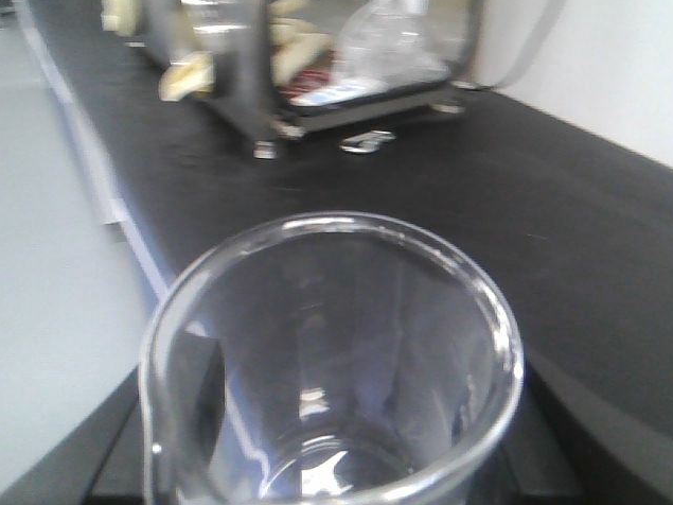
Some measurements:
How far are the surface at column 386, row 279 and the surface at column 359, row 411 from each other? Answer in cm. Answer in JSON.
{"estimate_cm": 3.4}

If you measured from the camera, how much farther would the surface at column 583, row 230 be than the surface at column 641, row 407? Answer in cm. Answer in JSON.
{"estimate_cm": 21.5}

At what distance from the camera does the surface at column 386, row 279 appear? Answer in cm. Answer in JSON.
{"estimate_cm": 11.9}

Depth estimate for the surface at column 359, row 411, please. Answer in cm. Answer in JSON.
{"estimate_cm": 12.8}

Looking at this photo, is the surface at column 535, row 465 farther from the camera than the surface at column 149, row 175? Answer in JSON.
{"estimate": false}

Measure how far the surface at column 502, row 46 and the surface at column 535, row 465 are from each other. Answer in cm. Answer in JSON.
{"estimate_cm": 105.2}

